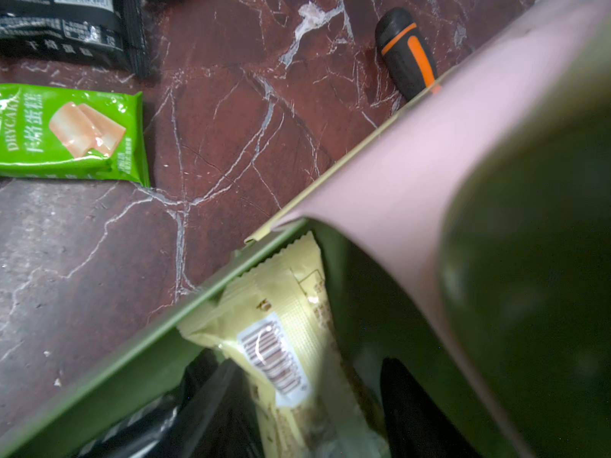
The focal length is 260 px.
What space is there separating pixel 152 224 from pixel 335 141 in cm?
14.6

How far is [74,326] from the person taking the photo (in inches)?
5.64

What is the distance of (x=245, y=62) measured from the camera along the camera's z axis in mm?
192

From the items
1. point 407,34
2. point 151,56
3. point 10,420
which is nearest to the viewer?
point 10,420

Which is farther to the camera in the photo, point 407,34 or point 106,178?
point 407,34

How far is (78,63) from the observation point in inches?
6.08

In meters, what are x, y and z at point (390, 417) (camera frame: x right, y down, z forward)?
(0.027, 0.055, 0.081)

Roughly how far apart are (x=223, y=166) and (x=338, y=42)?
0.486 feet

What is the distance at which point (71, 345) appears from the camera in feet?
0.466

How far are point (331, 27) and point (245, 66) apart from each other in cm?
9.0

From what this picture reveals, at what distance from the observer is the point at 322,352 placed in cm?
8.6

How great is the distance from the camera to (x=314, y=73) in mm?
212

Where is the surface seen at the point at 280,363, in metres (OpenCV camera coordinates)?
(-0.008, 0.040, 0.082)

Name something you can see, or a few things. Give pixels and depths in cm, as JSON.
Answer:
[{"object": "cream-yellow packet", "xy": [279, 337], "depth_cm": 8.3}]

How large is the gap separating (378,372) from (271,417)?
4.3 centimetres

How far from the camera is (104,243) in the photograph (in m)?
0.152

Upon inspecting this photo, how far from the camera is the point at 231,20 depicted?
19.1cm

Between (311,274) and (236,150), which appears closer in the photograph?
(311,274)
